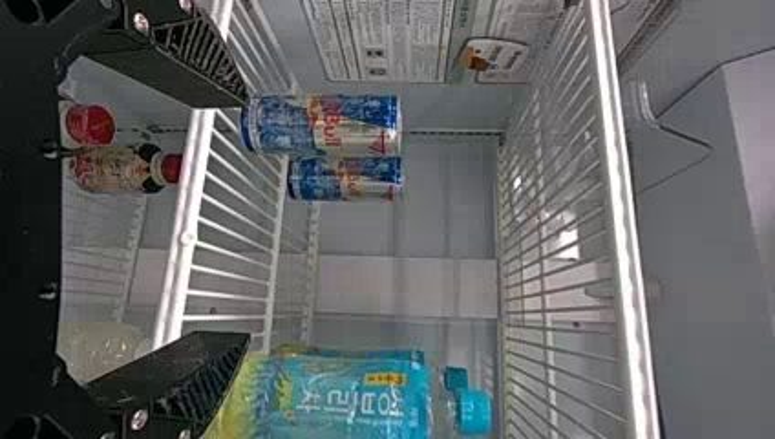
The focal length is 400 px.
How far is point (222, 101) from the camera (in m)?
0.169
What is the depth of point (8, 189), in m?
0.071
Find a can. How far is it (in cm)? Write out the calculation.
Pixel: (340, 125)
Edges: (242, 126), (399, 126)
Apparent size = 399 − 242 = 157 px
True size ≈ 12.9 cm
Distance = focal length × true size / apparent size = 400 × 12.9 / 157 = 32.9 cm
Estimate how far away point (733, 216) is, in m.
0.403
